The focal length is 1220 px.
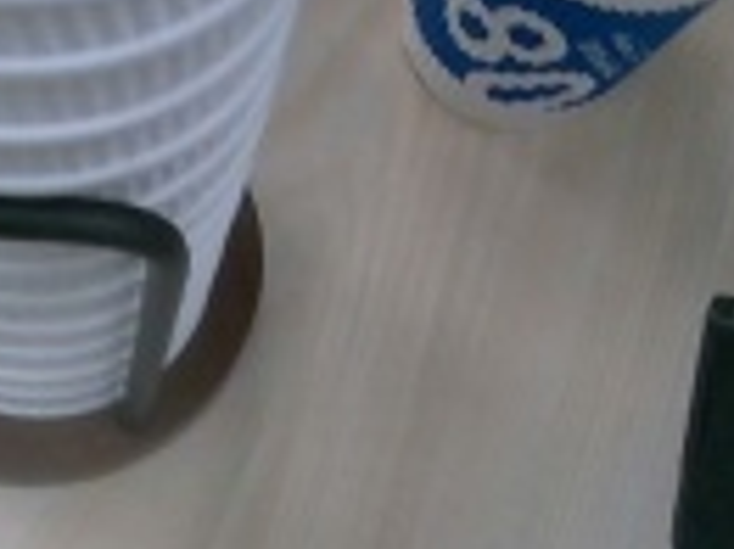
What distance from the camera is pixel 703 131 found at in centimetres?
34.9

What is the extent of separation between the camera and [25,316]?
0.650 ft

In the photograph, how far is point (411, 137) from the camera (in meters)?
0.327

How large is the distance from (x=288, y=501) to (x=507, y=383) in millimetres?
62

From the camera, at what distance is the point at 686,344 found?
0.324m

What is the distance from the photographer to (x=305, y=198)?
1.025 ft

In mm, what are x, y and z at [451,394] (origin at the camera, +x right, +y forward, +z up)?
(18, 303, -29)

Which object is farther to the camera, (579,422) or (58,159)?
(579,422)

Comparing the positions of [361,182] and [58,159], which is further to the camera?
[361,182]

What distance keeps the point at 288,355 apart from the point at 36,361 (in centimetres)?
8.4

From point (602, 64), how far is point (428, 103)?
52mm

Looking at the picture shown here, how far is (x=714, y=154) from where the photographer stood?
348 mm

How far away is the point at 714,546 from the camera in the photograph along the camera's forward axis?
0.098 meters

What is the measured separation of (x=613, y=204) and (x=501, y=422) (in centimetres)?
6.9

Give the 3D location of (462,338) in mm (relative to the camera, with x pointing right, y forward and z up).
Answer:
(21, 309, -16)

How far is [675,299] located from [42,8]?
0.235 m

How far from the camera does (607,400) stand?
1.027 feet

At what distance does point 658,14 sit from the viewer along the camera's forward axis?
275mm

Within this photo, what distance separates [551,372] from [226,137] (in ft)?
0.519

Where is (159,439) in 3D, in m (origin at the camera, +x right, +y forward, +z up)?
(-0.048, 0.273, -0.038)
